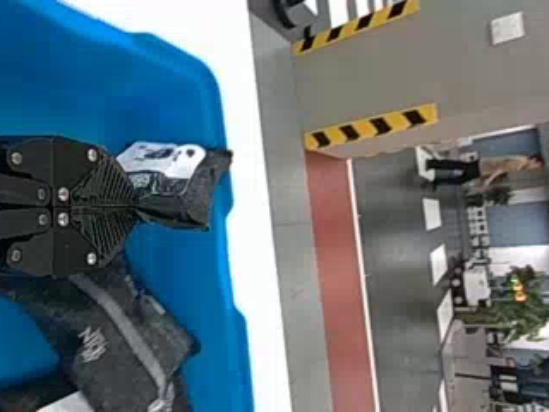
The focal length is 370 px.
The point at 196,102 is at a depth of 0.30 metres.
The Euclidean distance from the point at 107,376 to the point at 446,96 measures 2.19 metres.
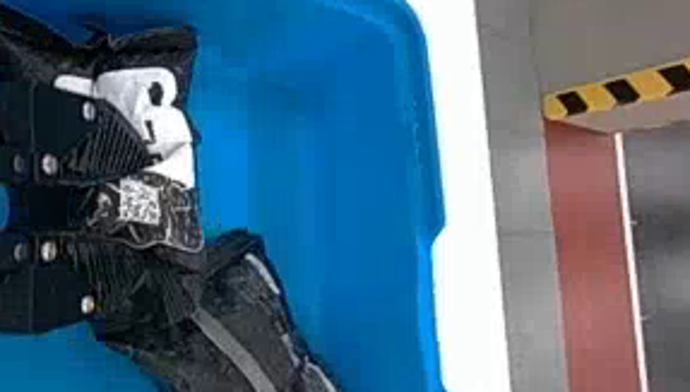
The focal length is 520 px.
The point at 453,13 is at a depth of 0.44 metres.
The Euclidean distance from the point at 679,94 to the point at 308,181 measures 2.18 metres.
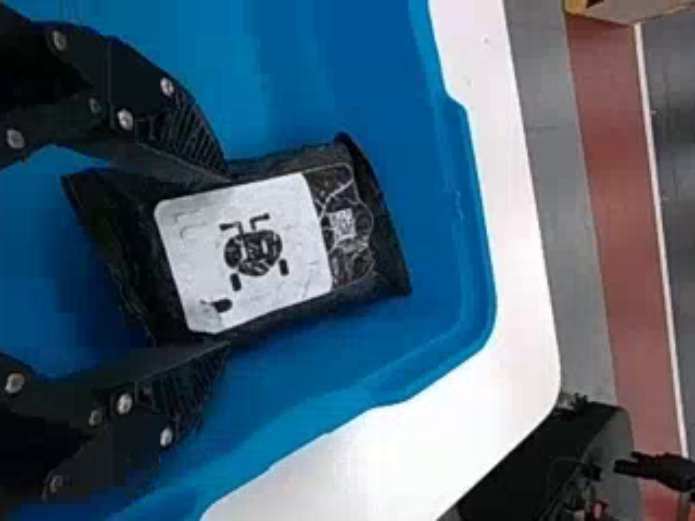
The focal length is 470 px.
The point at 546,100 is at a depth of 1.87 metres.
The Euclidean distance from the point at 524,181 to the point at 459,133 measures 0.19 metres.
